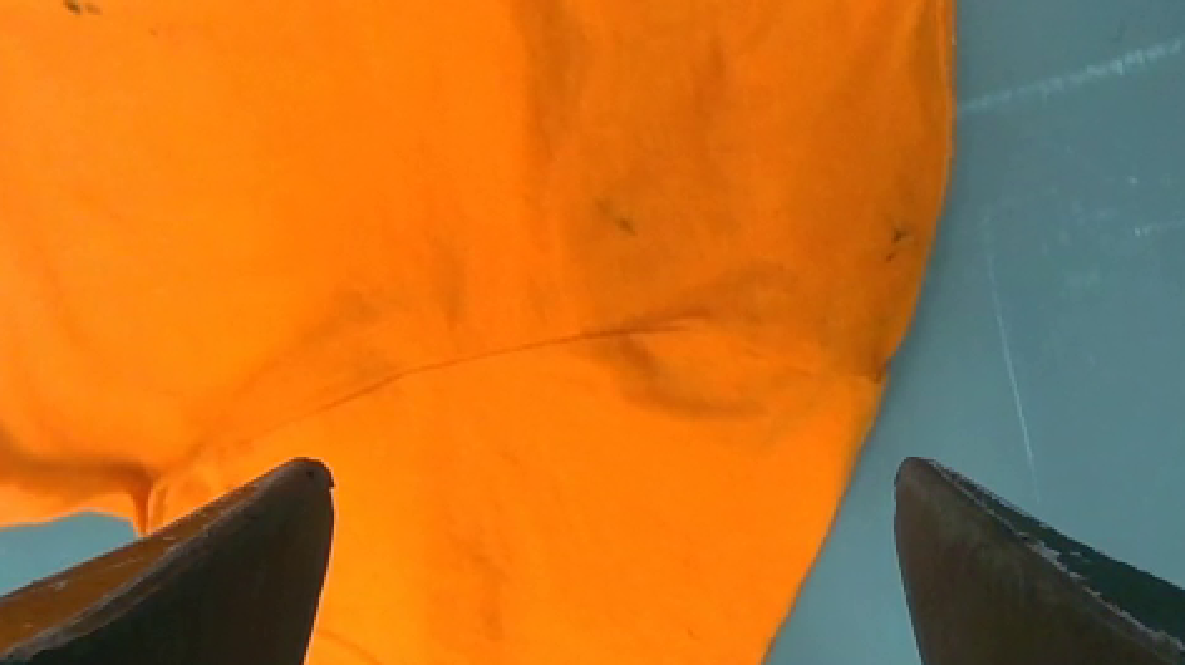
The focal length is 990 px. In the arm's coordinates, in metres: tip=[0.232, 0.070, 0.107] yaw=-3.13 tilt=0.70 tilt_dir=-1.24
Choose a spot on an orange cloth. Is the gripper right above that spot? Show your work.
Orange cloth: pixel (425, 111)
Going straight down, the gripper lands at: (713, 351)
Offset right in the image ≈ -0.071 m
Offset up in the image ≈ 0.055 m
Image right, in the arm's axes = (cos(yaw), sin(yaw)) = (cos(-3.13), sin(-3.13)) = (-1.000, -0.012)
Image up, in the arm's axes = (-sin(yaw), cos(yaw)) = (0.012, -1.000)
Move = offset right * image right + offset up * image up = -0.071 * (-1.000, -0.012) + 0.055 * (0.012, -1.000) = (0.072, -0.054) m
Goal = tip + move = (0.232, 0.070) + (0.072, -0.054) = (0.304, 0.016) m
Length of the move = sqrt(0.072^2 + (-0.054)^2) = 0.090 m
Lined up (within 0.02 m)? 0.090 >= 0.02, so no
